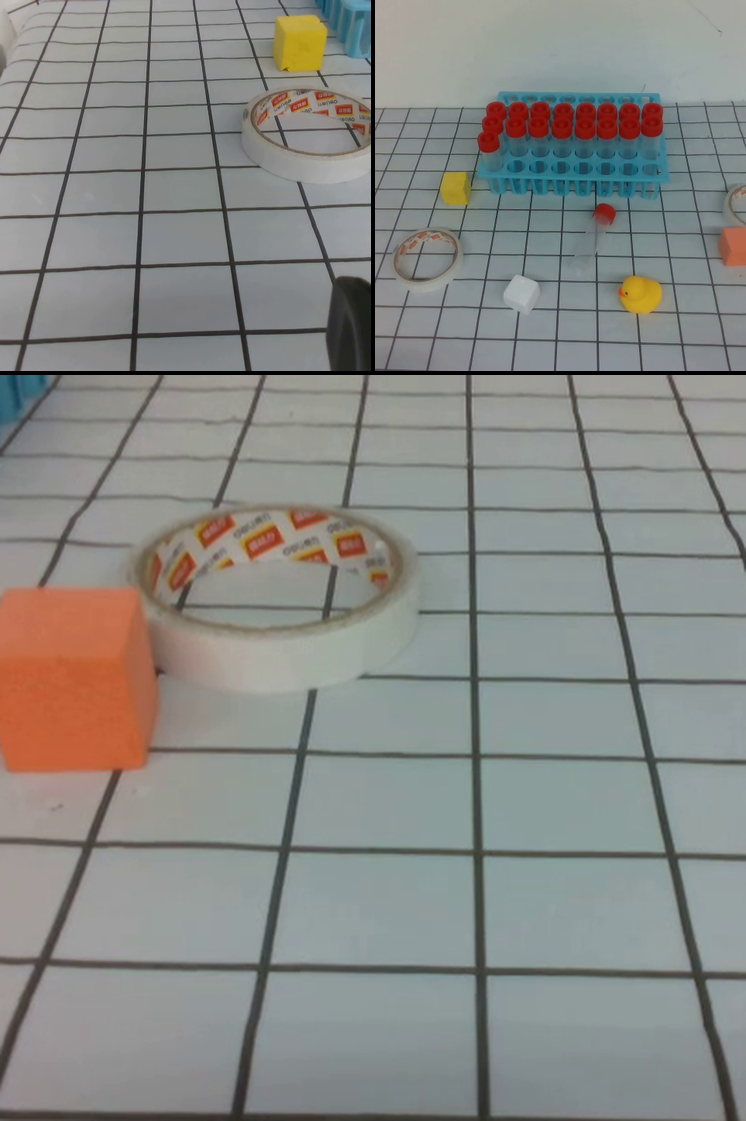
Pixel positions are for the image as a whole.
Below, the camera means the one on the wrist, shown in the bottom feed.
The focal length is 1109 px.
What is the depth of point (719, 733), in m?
0.306
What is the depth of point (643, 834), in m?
0.273
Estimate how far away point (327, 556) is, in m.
0.364
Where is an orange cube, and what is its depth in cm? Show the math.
Pixel: (67, 678)
Endpoints: (64, 590), (68, 772)
Span in pixels = sqrt((68 - 64)**2 + (772 - 590)**2) = 182 px
Actual span ~ 4.6 cm
Distance = focal length * actual span / span in pixels = 1109 * 4.6 / 182 = 28.0 cm
